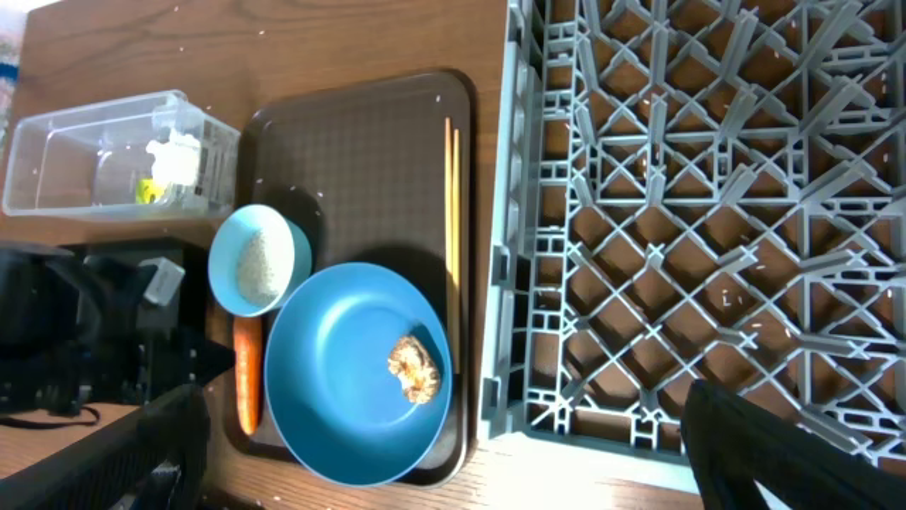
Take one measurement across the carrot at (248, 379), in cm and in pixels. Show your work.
Real span ≈ 12.7 cm
Edges: (248, 318), (248, 434)
Span in the image = 434 − 318 = 116 px
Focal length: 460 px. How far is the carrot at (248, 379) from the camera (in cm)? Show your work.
Distance = focal length × real span / span in the image = 460 × 12.7 / 116 = 50.4 cm
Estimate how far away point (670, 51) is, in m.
0.390
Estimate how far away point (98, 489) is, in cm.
6.3
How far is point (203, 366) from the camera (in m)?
0.429
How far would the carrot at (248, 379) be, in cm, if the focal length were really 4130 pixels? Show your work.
Distance = focal length × real span / span in the image = 4130 × 12.7 / 116 = 452.2 cm
